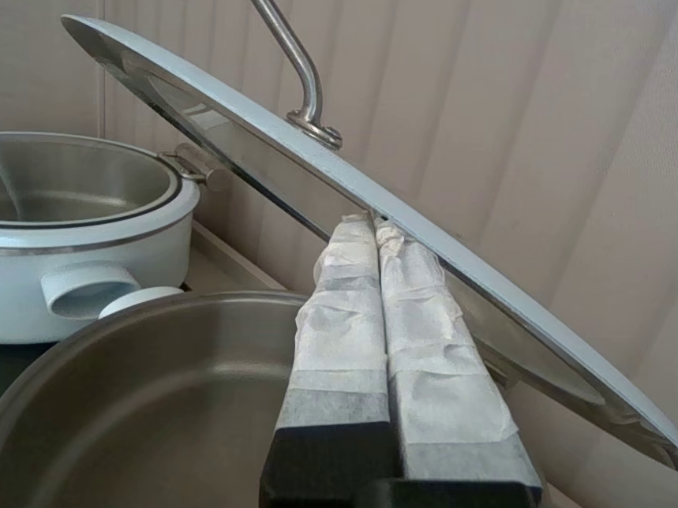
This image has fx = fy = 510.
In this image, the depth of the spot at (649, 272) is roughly 13.9 in.
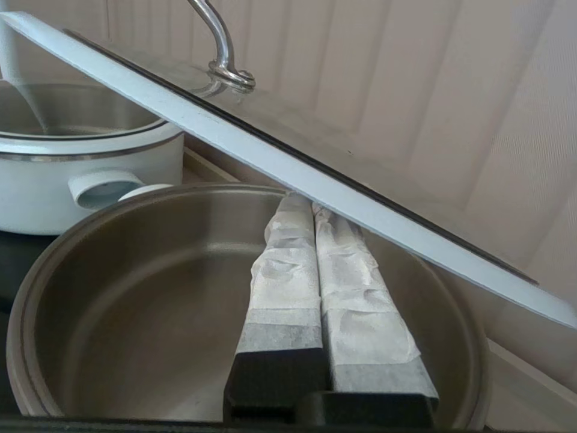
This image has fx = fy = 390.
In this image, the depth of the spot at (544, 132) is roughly 13.1 in.
